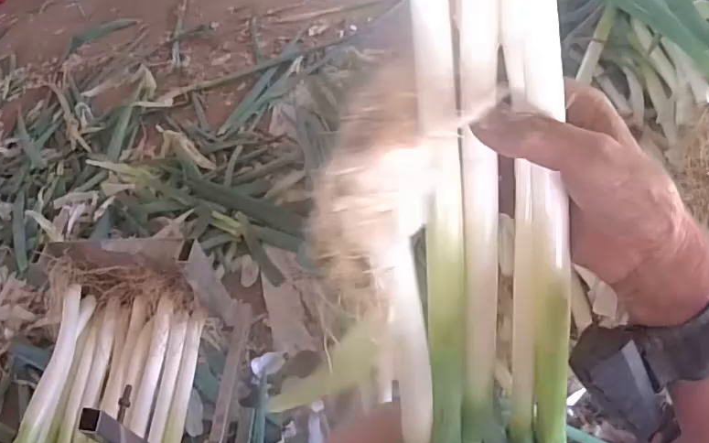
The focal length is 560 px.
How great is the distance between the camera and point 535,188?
277 mm

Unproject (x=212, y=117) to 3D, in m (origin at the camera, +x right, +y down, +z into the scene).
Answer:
(-0.378, -0.278, 1.451)

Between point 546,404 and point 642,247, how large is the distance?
0.443 feet

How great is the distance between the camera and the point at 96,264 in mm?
798

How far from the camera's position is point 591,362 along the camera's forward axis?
0.879 ft

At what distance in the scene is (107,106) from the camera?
5.095ft

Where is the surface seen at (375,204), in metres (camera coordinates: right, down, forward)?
(0.009, -0.007, 0.234)

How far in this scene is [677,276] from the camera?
24.5cm

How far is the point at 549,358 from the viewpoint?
0.319 m

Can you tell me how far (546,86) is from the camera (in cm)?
25.4

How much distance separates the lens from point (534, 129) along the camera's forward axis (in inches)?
9.70

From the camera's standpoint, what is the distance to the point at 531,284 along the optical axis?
30.3cm

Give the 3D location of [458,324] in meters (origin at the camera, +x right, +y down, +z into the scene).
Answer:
(0.061, 0.060, 0.324)
